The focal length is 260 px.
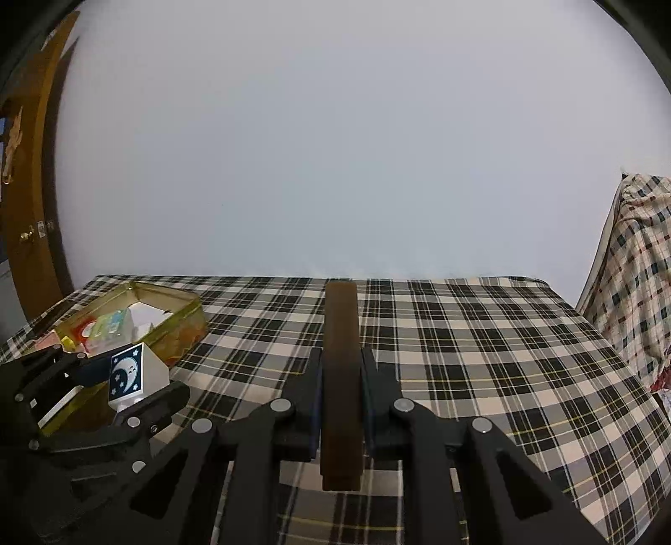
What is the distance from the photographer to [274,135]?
1.226ft

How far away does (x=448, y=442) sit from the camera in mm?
62

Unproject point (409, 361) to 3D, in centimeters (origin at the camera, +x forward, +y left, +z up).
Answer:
(24.8, -7.2, -7.7)

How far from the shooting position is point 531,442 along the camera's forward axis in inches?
5.30

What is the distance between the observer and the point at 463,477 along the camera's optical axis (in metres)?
0.055

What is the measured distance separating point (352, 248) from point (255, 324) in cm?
21.4

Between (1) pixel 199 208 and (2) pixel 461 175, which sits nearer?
(2) pixel 461 175

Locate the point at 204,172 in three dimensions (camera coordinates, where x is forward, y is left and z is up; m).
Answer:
(0.411, 0.254, 0.212)

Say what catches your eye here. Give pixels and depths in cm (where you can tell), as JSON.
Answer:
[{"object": "flat dark brown bar", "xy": [341, 360], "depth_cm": 10.6}, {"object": "gold tin", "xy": [184, 302]}, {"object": "wooden door", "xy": [29, 201]}]

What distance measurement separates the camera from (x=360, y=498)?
0.121 meters

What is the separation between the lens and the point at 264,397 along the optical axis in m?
0.205

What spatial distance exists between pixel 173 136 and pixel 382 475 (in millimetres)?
610

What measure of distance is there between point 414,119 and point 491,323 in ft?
1.076

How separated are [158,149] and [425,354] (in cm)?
61.0

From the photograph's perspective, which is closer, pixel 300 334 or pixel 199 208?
pixel 300 334

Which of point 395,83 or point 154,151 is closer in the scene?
point 395,83

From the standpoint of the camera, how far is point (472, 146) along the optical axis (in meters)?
0.345

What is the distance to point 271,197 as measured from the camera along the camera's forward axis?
0.421 metres
